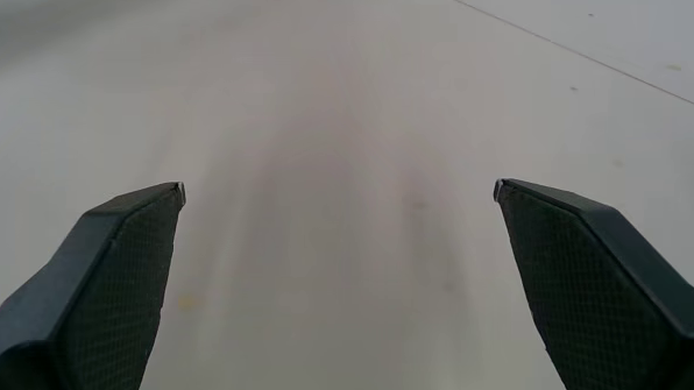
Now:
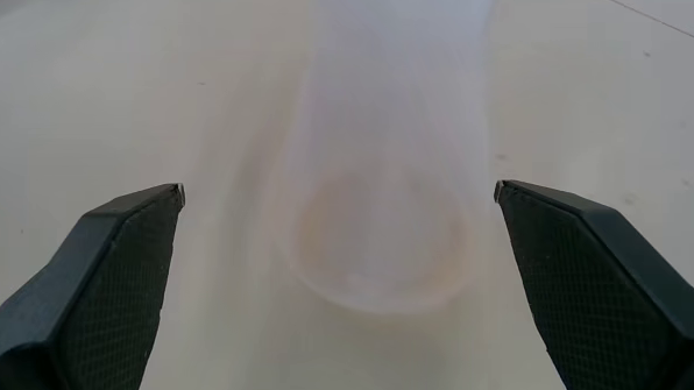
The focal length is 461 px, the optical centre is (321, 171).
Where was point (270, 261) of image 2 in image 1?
hidden
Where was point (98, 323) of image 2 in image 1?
on the gripper
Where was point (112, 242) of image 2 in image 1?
on the gripper
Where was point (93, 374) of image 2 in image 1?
on the gripper
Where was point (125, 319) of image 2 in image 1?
on the gripper
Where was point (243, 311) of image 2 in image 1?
hidden
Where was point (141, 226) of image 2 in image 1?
on the gripper
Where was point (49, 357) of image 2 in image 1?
on the gripper
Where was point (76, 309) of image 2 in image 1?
on the gripper
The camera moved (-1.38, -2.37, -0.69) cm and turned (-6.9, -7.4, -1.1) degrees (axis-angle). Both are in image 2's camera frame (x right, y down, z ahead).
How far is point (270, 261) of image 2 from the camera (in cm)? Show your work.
Match in image 1: hidden, so can't triangulate
Depth by eye ~ 17.0 cm
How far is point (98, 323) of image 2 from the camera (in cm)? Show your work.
Match in image 1: it moves with the camera, so can't triangulate
Depth by eye ~ 6.2 cm
